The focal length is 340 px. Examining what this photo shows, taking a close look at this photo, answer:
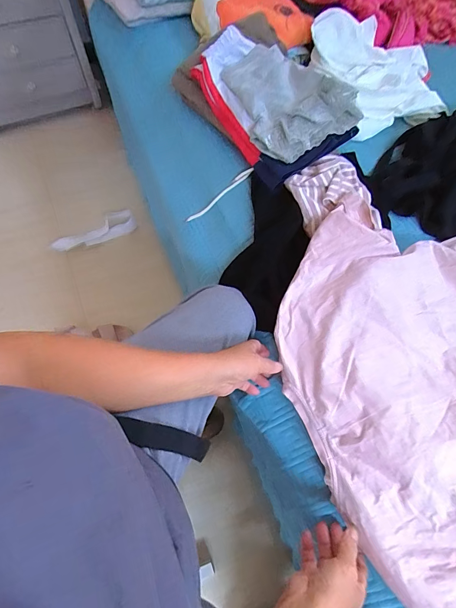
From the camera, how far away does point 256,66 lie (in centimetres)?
70.3

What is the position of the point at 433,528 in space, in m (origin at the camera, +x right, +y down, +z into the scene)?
(0.262, 0.286, 0.433)

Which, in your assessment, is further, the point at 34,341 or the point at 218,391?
the point at 218,391

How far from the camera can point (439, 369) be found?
1.683ft

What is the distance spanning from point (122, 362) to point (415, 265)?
47.8 cm

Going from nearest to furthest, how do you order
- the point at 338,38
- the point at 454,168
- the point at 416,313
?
1. the point at 416,313
2. the point at 454,168
3. the point at 338,38

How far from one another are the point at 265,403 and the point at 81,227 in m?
0.963

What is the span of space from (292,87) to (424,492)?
0.707 m

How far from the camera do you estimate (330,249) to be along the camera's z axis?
56.3 cm

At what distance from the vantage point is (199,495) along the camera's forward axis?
88.6 centimetres

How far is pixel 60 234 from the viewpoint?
120.4 centimetres

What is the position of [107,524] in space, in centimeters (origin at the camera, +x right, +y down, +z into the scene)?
(-7.9, 14.5, 22.8)

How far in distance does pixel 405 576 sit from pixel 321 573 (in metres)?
0.109

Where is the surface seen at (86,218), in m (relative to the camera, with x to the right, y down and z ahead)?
(-0.508, -0.307, 1.236)

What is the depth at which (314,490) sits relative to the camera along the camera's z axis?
1.710 ft

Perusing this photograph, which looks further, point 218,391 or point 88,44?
point 88,44

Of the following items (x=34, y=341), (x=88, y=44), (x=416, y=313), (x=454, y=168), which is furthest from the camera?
(x=88, y=44)

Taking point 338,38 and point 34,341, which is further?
point 338,38

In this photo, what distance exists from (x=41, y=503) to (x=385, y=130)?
906 mm

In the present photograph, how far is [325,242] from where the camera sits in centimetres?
56.7

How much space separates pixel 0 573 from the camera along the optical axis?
0.183 meters

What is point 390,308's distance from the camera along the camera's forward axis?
0.534 metres

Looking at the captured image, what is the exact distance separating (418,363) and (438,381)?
0.116ft
